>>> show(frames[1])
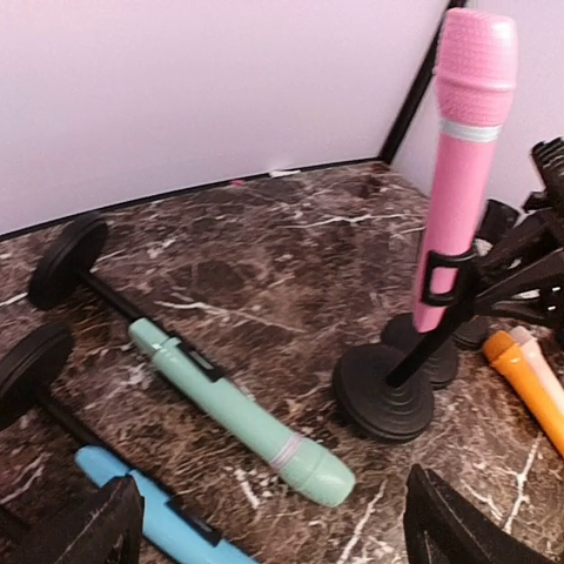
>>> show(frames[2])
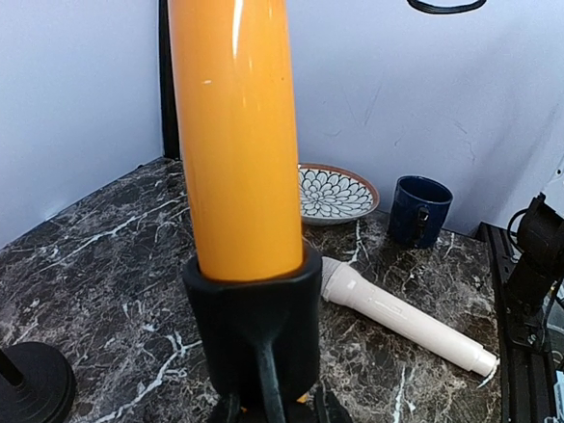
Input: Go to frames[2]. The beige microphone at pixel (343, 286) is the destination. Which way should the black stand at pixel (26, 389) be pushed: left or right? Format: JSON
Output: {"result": "right"}
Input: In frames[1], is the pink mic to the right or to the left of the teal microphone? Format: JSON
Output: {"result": "right"}
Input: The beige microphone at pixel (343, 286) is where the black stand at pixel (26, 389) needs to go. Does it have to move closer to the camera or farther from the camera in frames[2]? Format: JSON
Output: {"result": "farther"}
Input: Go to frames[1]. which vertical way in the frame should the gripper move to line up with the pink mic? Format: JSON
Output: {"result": "up"}
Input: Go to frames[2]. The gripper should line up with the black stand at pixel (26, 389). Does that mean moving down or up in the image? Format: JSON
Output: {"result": "down"}
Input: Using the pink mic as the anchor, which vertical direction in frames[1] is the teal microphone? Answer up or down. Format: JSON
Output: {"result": "down"}
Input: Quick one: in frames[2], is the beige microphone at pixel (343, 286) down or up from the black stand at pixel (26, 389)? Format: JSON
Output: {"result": "up"}
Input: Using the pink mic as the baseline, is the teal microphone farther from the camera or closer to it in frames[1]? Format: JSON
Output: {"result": "farther"}
